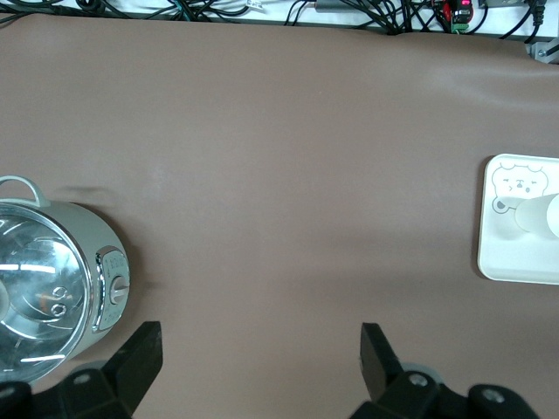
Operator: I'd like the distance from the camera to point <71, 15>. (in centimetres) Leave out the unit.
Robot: 57.6
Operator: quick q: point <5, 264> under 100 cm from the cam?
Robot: Yes
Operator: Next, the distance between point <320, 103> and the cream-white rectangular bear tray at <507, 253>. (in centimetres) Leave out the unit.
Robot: 42.0
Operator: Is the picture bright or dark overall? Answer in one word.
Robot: Bright
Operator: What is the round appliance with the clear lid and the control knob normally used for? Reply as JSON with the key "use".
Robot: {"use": "cooking food"}
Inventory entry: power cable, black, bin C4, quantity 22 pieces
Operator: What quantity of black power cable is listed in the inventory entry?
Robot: 22 pieces
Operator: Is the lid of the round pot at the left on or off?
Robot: On, closed
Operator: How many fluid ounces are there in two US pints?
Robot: Two US pints equal 32 US fluid ounces.
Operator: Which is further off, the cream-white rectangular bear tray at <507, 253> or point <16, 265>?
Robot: cream-white rectangular bear tray at <507, 253>
